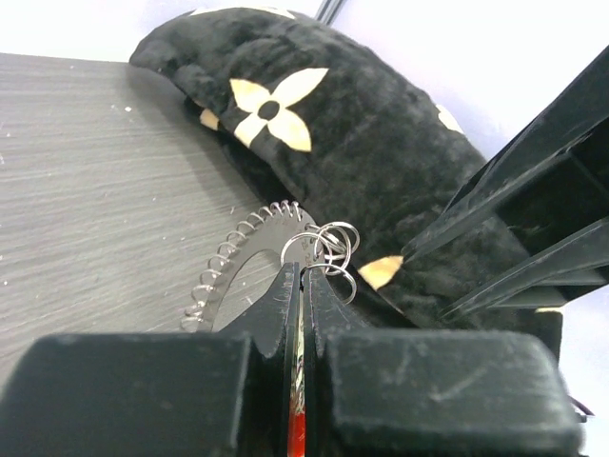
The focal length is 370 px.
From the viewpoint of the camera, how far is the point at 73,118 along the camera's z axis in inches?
18.63

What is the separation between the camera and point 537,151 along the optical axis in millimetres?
155

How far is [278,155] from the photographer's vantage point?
45.0 centimetres

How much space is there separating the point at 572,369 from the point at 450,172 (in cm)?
46.1

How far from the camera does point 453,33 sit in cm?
63.2

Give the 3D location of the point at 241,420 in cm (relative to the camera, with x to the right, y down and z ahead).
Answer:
(-0.6, 1.9, 3.7)

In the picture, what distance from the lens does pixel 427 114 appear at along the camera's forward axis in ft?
1.558

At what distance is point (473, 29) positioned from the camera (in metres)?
0.611

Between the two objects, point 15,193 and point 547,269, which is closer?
point 547,269

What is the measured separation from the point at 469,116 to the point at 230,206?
0.443 metres

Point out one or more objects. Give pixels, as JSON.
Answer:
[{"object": "keyring", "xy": [233, 249]}]

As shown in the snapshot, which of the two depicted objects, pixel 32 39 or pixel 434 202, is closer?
pixel 434 202

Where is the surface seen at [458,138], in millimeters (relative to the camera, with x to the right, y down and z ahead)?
(195, -117, 473)

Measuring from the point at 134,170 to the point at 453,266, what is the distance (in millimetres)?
401

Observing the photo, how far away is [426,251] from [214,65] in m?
0.423

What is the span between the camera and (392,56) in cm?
71.6

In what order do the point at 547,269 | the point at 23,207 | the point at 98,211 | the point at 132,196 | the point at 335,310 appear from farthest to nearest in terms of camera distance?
1. the point at 132,196
2. the point at 98,211
3. the point at 23,207
4. the point at 547,269
5. the point at 335,310

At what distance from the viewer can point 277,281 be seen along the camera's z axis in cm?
12.1
